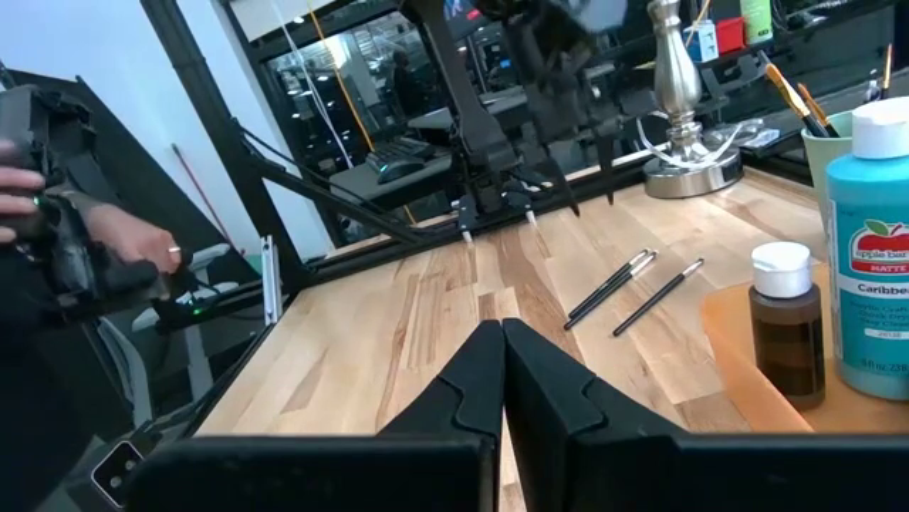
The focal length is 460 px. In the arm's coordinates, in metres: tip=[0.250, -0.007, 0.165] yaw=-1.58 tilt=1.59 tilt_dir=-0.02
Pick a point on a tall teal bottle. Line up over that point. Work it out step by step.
Tall teal bottle: at (868, 256)
Going straight down, the gripper lands: below the image
Gap right in the image ~ 0.175 m
Gap up in the image ~ 0.121 m
Image right, in the arm's axes = (cos(yaw), sin(yaw)) = (cos(-1.58), sin(-1.58)) = (-0.009, -1.000)
Image up, in the arm's axes = (-sin(yaw), cos(yaw)) = (1.000, -0.009)
Move = gap right * image right + gap up * image up = 0.175 * (-0.009, -1.000) + 0.121 * (1.000, -0.009) = (0.119, -0.176) m
New position = tip + move = (0.250, -0.007) + (0.119, -0.176) = (0.369, -0.183) m
Length of the move = sqrt(0.119**2 + (-0.176)**2) = 0.212 m
Lined up already (within 0.02 m)? 0.212 >= 0.02, so no
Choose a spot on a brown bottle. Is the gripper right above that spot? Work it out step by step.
Brown bottle: at (786, 326)
Going straight down, the gripper lands: below the image
Gap right in the image ~ 0.134 m
Gap up in the image ~ 0.125 m
Image right, in the arm's axes = (cos(yaw), sin(yaw)) = (cos(-1.58), sin(-1.58)) = (-0.009, -1.000)
Image up, in the arm's axes = (-sin(yaw), cos(yaw)) = (1.000, -0.009)
Move = gap right * image right + gap up * image up = 0.134 * (-0.009, -1.000) + 0.125 * (1.000, -0.009) = (0.124, -0.135) m
New position = tip + move = (0.250, -0.007) + (0.124, -0.135) = (0.374, -0.142) m
Length of the move = sqrt(0.124**2 + (-0.135)**2) = 0.183 m
Lined up (within 0.02 m)? 0.183 >= 0.02, so no
